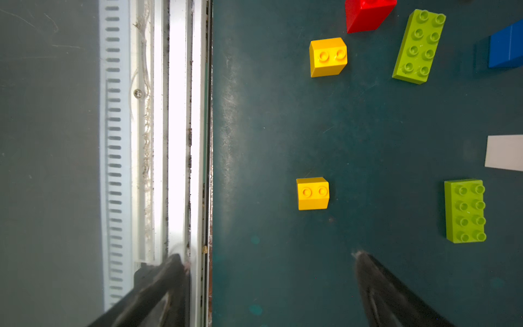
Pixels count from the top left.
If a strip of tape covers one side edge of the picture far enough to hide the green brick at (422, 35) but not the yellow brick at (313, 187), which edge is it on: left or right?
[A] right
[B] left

[A] right

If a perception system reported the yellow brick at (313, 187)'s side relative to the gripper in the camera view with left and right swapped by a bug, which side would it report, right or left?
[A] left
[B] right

[A] left

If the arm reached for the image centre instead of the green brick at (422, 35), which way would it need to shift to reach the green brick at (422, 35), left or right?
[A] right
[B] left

[A] right

